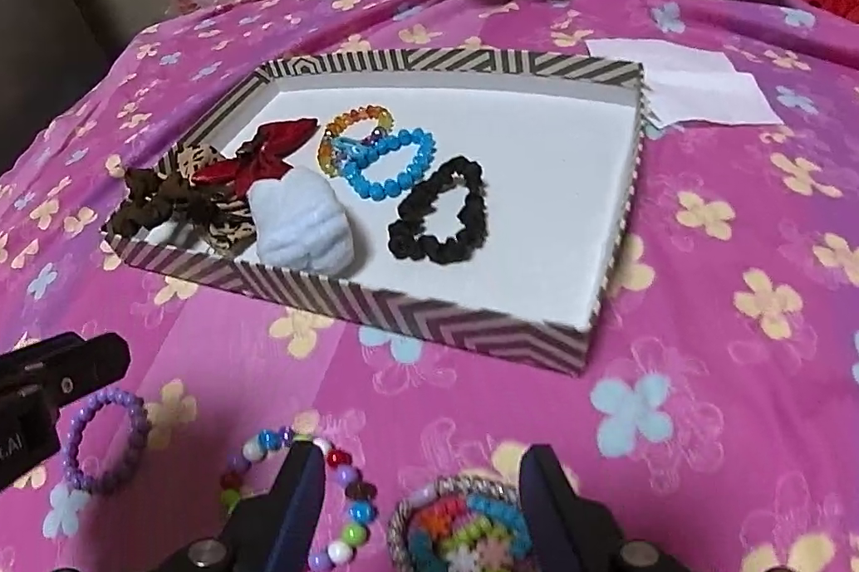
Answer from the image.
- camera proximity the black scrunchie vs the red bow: the black scrunchie
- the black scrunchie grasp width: 2 inches
